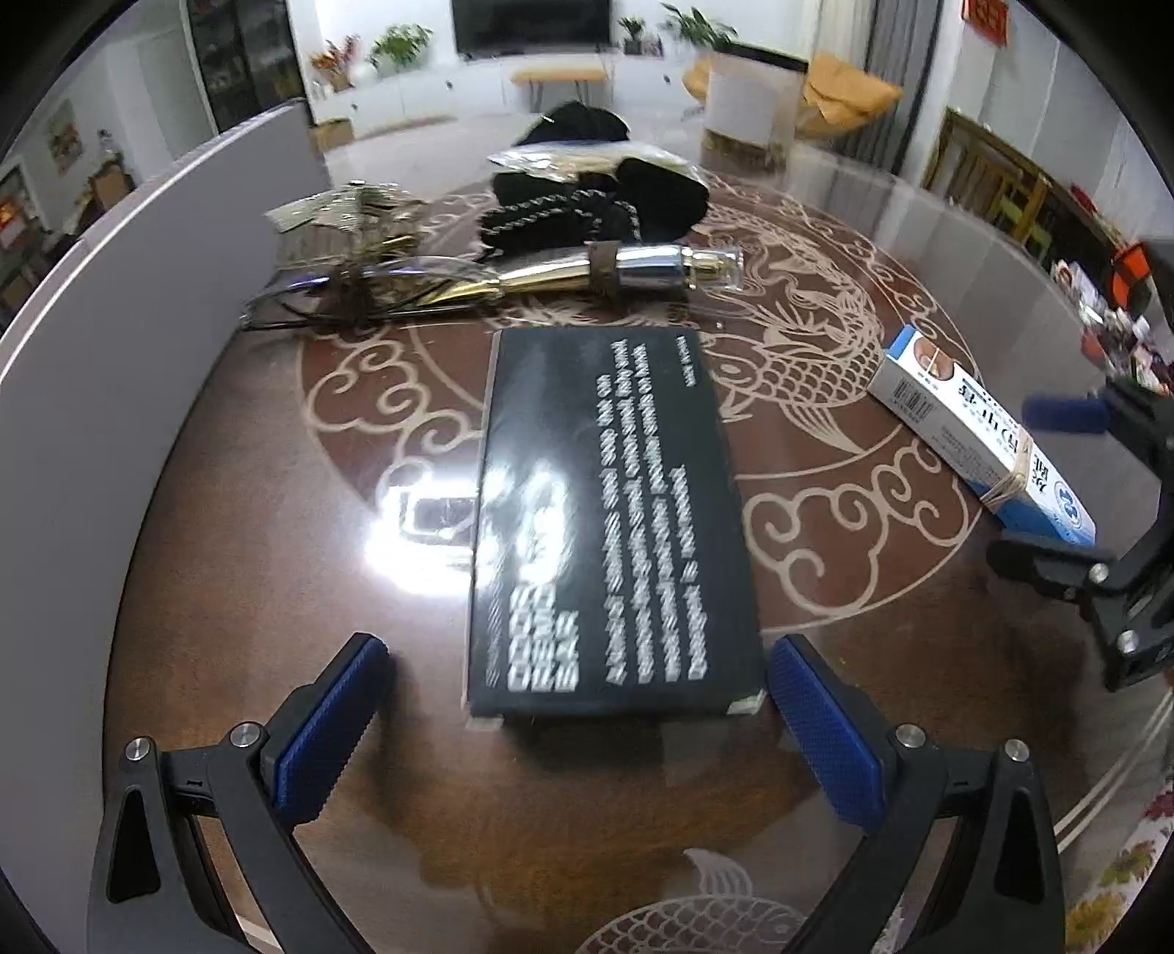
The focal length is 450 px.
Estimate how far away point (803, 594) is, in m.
0.130
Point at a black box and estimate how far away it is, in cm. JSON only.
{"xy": [613, 591], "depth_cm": 9.7}
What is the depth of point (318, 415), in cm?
16.7
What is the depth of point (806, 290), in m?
0.207
